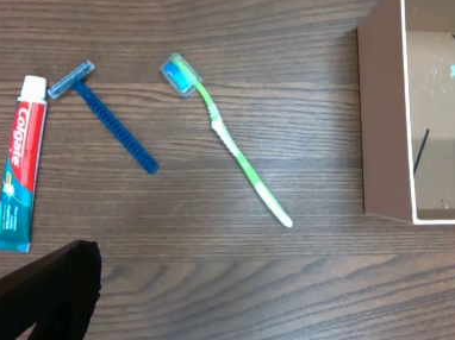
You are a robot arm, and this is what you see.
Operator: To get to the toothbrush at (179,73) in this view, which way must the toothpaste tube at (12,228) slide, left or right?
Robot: Right
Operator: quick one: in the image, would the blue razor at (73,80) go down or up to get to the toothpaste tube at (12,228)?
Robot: Down
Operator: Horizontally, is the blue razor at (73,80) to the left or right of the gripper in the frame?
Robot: Left
